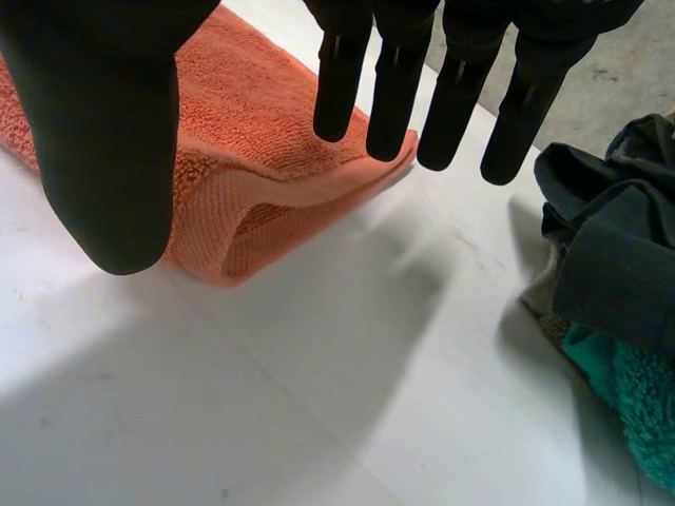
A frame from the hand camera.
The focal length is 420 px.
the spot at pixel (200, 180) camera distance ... 4.6 inches
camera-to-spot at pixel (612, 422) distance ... 7.6 inches
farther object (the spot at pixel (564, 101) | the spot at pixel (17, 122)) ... The spot at pixel (564, 101)
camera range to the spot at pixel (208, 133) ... 7.1 inches
